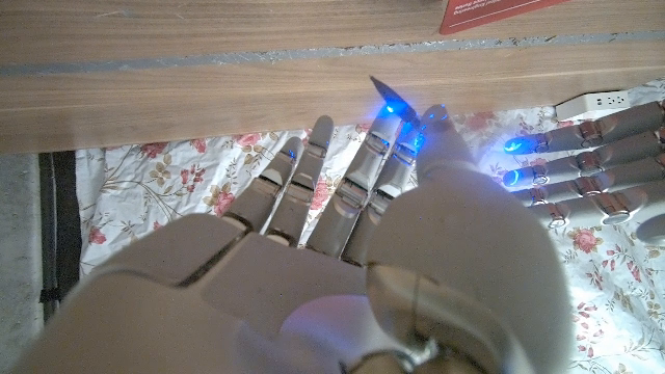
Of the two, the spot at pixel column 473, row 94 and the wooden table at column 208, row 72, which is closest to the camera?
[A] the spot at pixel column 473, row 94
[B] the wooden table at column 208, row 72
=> B
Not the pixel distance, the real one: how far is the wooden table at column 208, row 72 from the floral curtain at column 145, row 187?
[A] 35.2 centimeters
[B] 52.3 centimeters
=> A
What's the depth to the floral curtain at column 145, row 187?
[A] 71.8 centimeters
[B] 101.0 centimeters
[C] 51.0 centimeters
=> C
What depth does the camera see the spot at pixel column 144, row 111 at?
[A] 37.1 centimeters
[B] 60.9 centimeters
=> A
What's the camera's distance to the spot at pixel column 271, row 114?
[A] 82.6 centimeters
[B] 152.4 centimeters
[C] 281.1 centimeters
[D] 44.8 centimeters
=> D
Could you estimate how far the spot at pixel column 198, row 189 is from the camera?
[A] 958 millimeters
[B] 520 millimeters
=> B
